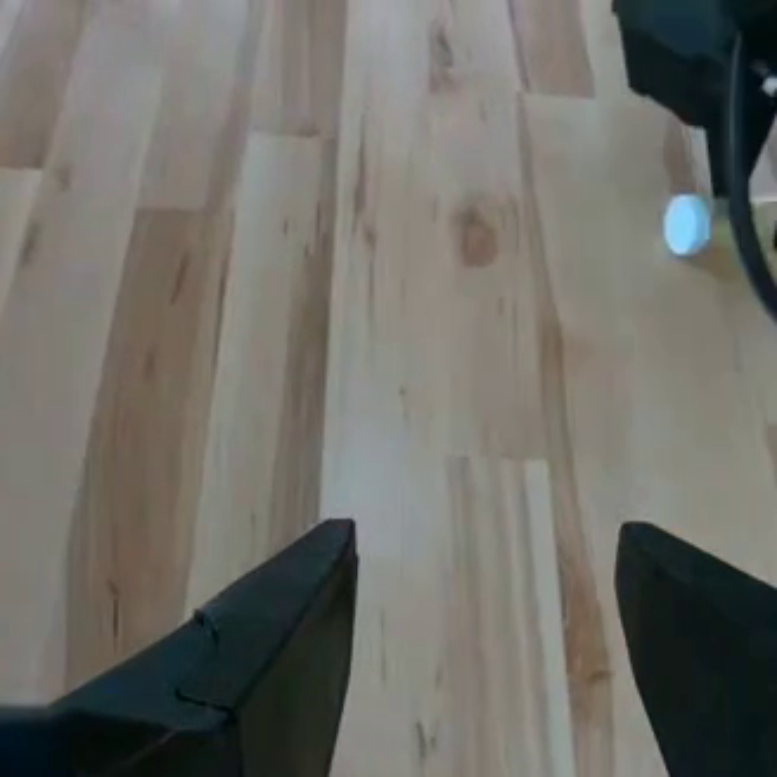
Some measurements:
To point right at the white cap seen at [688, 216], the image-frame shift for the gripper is up.
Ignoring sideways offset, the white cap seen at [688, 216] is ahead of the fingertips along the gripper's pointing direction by 263 mm.
